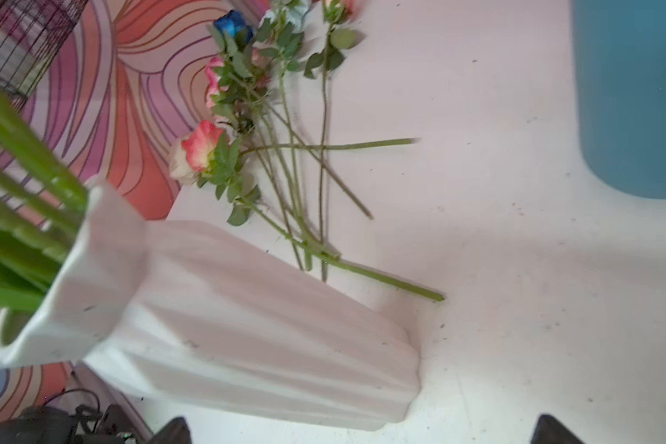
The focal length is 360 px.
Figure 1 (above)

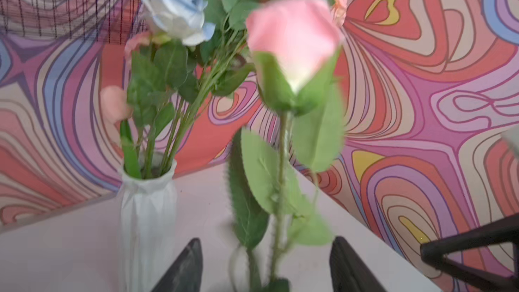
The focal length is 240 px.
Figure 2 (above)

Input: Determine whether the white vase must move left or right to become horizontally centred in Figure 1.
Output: Right.
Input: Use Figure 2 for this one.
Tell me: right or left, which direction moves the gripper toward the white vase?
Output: Left.
